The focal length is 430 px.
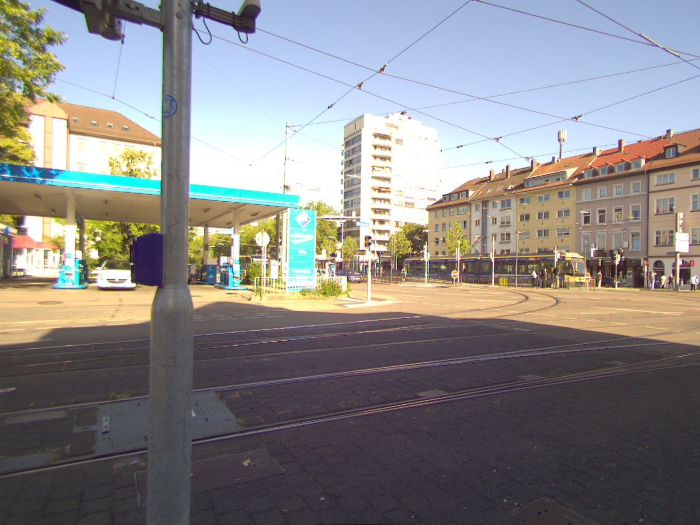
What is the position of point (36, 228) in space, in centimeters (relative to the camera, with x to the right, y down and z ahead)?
(-3473, -361, 4869)

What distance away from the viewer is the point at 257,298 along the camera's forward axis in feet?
57.6

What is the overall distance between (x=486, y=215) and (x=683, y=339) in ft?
236

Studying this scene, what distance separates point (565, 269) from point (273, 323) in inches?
1451

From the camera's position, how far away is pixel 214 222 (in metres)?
37.1

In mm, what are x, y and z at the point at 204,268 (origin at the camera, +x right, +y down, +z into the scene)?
(-10554, 437, 31611)

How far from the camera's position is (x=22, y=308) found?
13.2m

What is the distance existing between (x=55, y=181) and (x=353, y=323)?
16165 millimetres

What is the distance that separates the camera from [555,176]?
218 ft

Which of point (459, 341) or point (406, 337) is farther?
point (406, 337)

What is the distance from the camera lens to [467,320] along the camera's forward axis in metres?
11.1

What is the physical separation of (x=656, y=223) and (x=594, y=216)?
317 inches

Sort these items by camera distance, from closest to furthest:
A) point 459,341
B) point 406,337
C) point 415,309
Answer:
1. point 459,341
2. point 406,337
3. point 415,309

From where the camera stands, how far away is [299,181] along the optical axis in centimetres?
3057

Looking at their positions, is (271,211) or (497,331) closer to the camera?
(497,331)

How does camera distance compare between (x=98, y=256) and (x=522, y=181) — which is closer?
(x=98, y=256)

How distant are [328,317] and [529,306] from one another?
828 cm

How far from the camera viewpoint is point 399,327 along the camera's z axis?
968cm

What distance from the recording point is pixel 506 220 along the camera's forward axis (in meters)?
73.4

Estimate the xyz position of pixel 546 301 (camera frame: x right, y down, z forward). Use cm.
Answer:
(814, 157, 1765)

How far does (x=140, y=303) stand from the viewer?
49.5 feet

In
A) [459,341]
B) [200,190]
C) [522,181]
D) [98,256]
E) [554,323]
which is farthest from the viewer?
[522,181]

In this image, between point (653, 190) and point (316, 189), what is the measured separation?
149 feet
